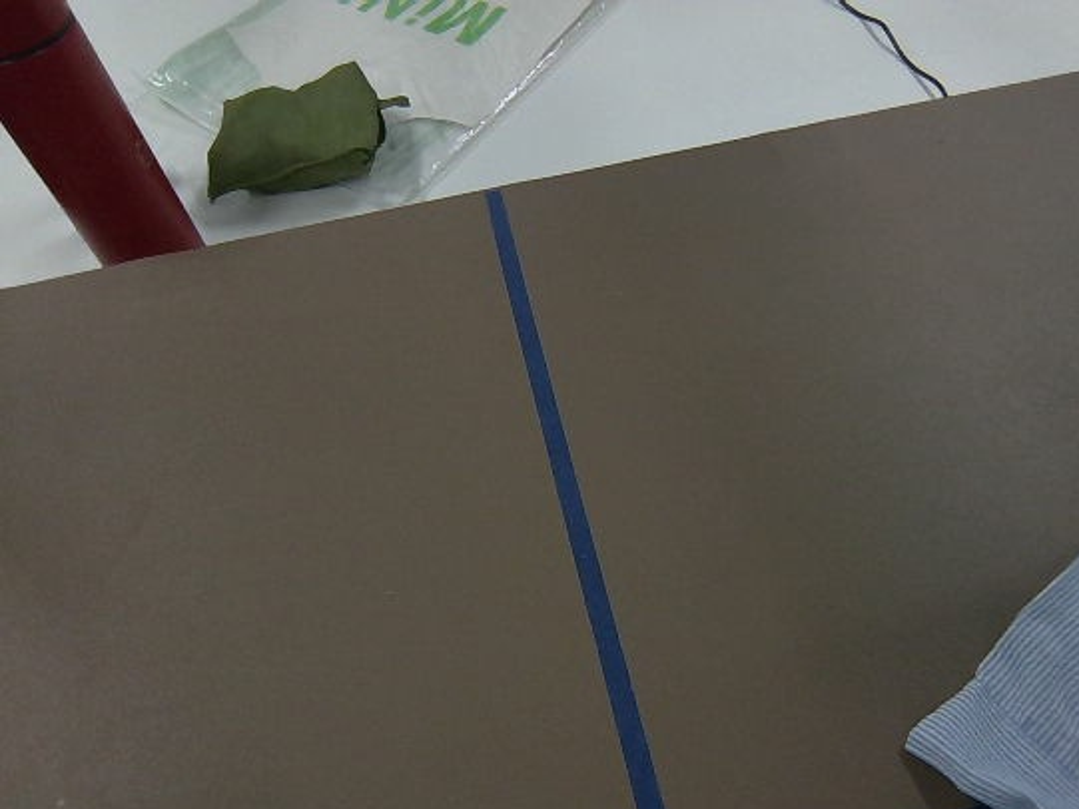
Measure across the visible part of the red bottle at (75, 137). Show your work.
Physical size ≈ 5.9 cm
Edge pixels: (32, 162), (125, 109)
Apparent size = sqrt((125 - 32)^2 + (162 - 109)^2) = 107 px
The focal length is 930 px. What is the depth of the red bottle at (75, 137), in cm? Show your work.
Distance = focal length * physical size / apparent size = 930 * 5.9 / 107 = 51.3 cm
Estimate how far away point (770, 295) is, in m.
0.486
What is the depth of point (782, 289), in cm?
48.7
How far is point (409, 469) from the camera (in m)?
0.433
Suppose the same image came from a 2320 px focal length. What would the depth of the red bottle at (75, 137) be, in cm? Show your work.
Distance = focal length * physical size / apparent size = 2320 * 5.9 / 107 = 127.9 cm
